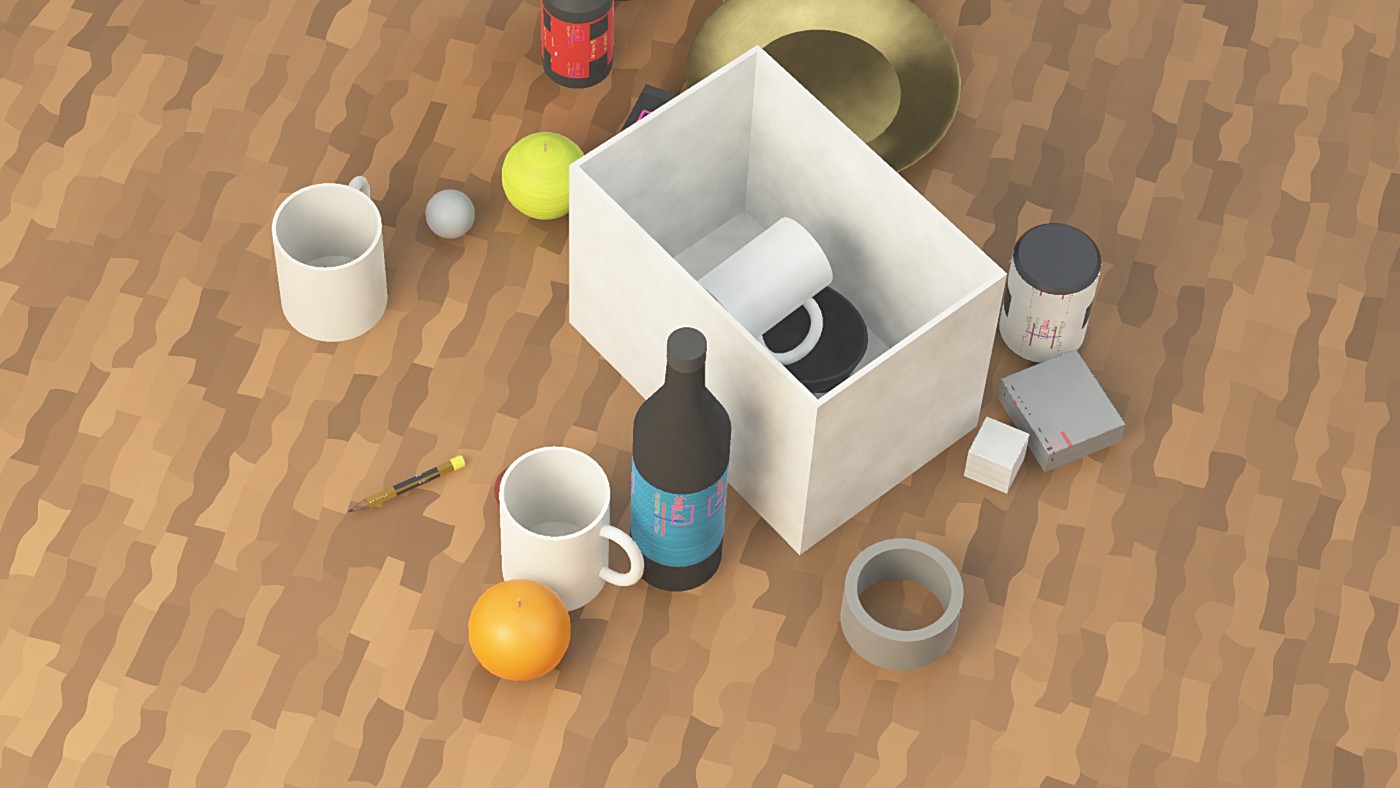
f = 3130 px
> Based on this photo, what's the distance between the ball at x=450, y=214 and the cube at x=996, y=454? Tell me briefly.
Straight line: 0.52 metres.
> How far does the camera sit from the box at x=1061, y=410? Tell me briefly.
It's about 2.62 metres away.
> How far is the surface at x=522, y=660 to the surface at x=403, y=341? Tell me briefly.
About 0.36 metres apart.
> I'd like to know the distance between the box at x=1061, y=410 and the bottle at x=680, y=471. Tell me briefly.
About 0.39 metres.
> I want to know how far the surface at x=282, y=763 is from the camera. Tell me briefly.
2.45 metres.
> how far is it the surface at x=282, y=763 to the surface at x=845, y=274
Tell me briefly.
0.64 metres or so.
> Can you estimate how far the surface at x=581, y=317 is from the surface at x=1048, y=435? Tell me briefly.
I get 0.41 metres.
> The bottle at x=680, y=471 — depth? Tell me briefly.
The depth is 2.40 metres.
